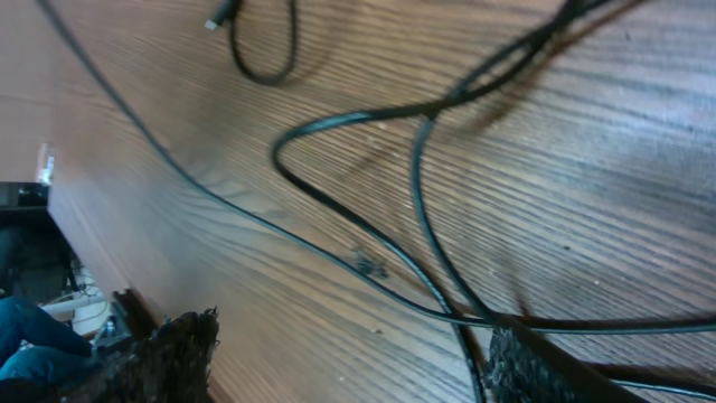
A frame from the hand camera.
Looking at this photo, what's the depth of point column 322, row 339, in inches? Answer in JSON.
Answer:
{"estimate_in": 10}
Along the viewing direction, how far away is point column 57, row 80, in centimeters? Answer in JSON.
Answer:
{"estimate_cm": 65}
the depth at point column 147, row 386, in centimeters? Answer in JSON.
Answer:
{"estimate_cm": 7}
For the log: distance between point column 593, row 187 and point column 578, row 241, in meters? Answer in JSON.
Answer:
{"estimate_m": 0.02}
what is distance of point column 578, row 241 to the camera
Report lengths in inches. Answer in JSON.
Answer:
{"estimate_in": 6}
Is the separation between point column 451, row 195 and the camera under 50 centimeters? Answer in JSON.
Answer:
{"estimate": true}
